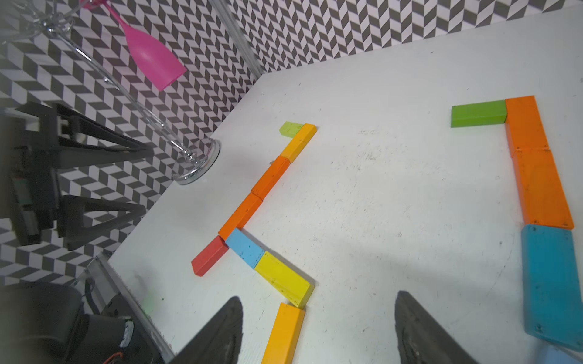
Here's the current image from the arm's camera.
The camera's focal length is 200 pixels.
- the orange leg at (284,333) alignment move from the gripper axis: Left: 3 centimeters, down: 14 centimeters.
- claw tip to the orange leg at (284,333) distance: 16 centimeters.
